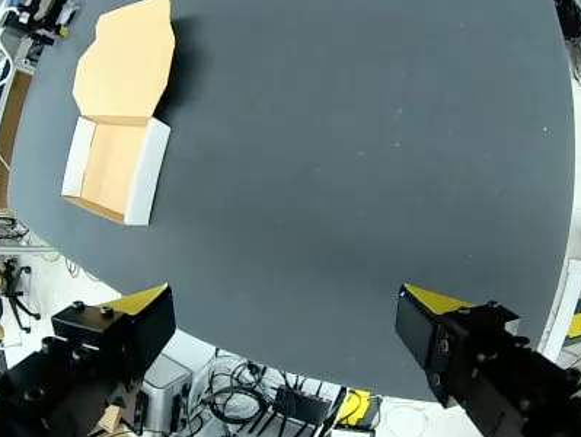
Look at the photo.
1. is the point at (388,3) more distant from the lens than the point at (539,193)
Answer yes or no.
yes
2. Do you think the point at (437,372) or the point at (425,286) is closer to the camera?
the point at (437,372)
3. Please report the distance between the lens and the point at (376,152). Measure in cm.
30.0 cm
